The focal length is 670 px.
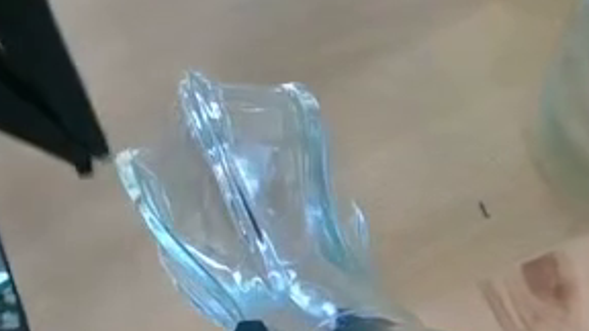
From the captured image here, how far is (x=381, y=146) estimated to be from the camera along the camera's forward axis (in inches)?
8.58

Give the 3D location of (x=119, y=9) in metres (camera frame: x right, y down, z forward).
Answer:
(-0.065, -0.057, 0.247)

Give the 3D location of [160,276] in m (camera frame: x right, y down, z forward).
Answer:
(-0.046, 0.038, 0.224)

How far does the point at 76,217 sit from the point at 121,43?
6.6cm

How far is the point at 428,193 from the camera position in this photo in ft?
0.695

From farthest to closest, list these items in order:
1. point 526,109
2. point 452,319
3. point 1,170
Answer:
point 452,319 → point 1,170 → point 526,109

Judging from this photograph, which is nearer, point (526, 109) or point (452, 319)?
point (526, 109)

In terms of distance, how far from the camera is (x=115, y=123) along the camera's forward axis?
0.239m

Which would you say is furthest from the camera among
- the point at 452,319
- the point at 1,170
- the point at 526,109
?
the point at 452,319

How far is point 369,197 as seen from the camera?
0.215 metres

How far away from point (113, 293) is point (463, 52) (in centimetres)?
14.1

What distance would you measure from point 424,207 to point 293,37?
0.072 metres

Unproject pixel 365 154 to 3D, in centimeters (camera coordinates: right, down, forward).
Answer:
(2.2, -0.3, 21.8)

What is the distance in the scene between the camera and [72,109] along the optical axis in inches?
6.41

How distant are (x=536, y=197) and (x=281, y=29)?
0.325 feet

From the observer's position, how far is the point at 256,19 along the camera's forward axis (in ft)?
0.772

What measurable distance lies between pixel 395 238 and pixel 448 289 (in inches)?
0.88

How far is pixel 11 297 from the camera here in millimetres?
230

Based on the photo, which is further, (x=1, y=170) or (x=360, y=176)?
(x=1, y=170)

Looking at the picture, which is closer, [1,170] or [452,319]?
[1,170]

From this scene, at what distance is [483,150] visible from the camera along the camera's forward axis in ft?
0.692

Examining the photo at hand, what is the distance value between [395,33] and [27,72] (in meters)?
0.120

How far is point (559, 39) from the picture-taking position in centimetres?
21.3
